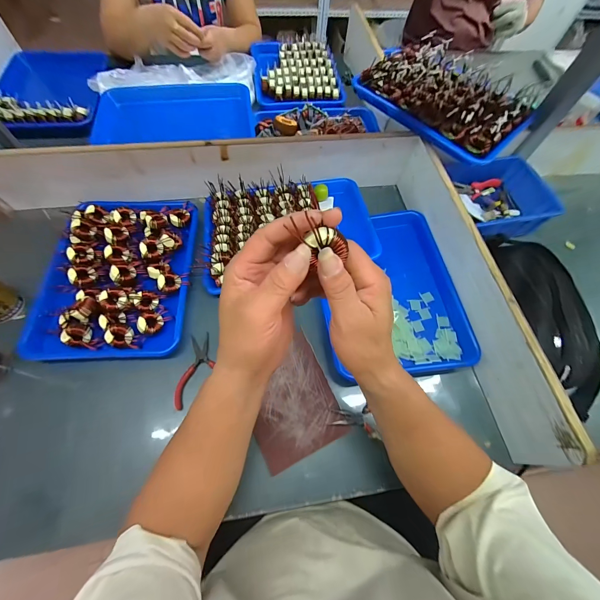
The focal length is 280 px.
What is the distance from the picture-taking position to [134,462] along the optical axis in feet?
1.499

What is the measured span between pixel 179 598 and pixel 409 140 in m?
0.771

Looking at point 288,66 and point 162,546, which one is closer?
point 162,546

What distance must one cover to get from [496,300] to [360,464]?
336 mm

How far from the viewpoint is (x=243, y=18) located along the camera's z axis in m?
0.994

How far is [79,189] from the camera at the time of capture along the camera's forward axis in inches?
23.04

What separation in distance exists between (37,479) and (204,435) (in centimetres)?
32.4

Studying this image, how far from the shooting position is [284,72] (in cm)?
83.2

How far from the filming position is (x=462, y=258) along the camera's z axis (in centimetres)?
49.3

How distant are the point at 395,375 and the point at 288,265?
15.4cm

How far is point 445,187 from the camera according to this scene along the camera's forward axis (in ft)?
1.705

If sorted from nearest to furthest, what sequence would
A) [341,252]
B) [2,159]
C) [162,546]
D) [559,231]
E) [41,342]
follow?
1. [341,252]
2. [162,546]
3. [41,342]
4. [2,159]
5. [559,231]

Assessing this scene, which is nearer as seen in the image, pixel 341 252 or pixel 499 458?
pixel 341 252

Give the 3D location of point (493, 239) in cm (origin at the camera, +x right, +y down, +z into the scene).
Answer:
(39.2, -12.2, 56.8)

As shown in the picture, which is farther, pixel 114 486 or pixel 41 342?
pixel 41 342

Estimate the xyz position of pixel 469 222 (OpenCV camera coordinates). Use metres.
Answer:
(0.290, -0.132, 0.478)

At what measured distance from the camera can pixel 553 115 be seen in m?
0.574

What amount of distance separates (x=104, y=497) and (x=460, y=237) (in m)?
0.702

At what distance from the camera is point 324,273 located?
22.8cm

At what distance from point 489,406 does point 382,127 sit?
0.696m

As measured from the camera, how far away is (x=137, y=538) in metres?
0.263

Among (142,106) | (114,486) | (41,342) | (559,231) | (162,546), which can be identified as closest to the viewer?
(162,546)

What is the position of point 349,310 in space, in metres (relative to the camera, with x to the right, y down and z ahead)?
(0.041, 0.009, 0.230)
